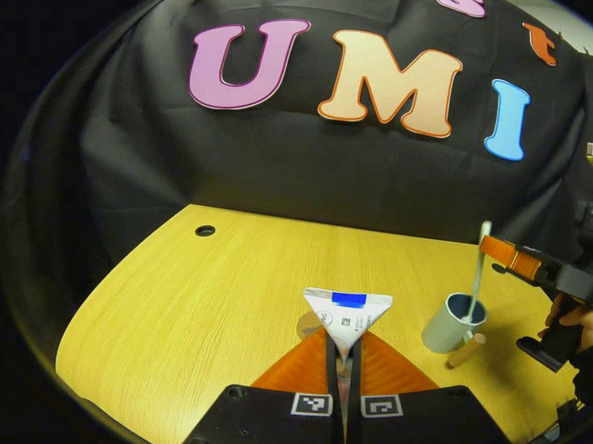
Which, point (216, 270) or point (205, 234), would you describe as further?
point (205, 234)

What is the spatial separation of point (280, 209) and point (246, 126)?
27.0 centimetres

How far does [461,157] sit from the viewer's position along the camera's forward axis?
1.636ft

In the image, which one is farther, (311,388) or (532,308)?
(532,308)

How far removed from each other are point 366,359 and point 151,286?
42.5 cm

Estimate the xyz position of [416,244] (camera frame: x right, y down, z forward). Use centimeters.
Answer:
(33.3, 7.2, 59.7)

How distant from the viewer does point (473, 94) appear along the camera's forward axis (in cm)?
40.4

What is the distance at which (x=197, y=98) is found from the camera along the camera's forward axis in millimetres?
495

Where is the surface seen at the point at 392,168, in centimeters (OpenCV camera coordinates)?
(23.7, -15.8, 55.2)

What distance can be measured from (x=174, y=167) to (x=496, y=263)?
3.300ft

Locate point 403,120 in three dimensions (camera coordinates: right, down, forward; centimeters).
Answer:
(24.3, -28.5, 48.2)

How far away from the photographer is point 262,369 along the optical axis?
25.9 cm

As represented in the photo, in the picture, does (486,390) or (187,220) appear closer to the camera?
(486,390)

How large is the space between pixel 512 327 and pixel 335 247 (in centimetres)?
46.9

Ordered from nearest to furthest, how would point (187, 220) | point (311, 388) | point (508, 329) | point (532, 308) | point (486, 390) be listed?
point (311, 388) → point (486, 390) → point (508, 329) → point (532, 308) → point (187, 220)

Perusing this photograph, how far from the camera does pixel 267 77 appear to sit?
45.9 cm

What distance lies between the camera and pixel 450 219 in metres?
0.597

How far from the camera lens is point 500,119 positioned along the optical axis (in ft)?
1.360

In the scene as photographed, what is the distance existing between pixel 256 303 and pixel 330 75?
1.830ft

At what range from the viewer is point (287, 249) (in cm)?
54.2

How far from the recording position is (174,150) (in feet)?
1.891

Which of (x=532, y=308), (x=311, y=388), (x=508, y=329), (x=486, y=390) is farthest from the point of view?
(x=532, y=308)

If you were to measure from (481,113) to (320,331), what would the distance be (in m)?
0.683
